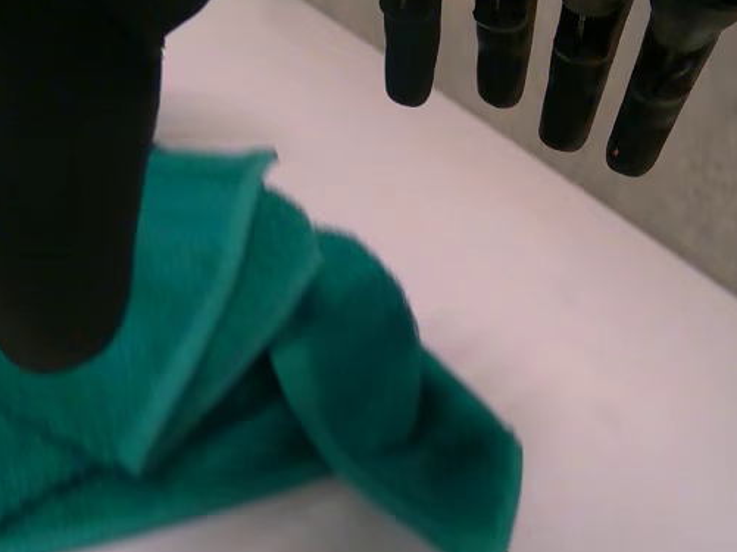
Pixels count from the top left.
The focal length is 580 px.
Question: Between the point at (715,50) and the point at (503,114), which is further from where the shot was taken?
Answer: The point at (503,114)

Question: If you stretched a string from the point at (500,153) straight to the point at (702,203), how long would it be?
Answer: 220 mm

Question: Please tell me the depth of the point at (678,211) as seen from the camera.
Answer: 606 mm

Question: How far does the point at (715,50) sit from the point at (503,114)?
Answer: 235 mm

Question: Range to the point at (702,203)?
Answer: 589 mm

Question: I'd like the distance from the camera to the point at (500,153).
Answer: 670 mm

Question: Can you tell how far the point at (534,128) is from the camera?
Answer: 694 mm

Question: camera to the point at (452,150) distance pls
Answer: 627 mm

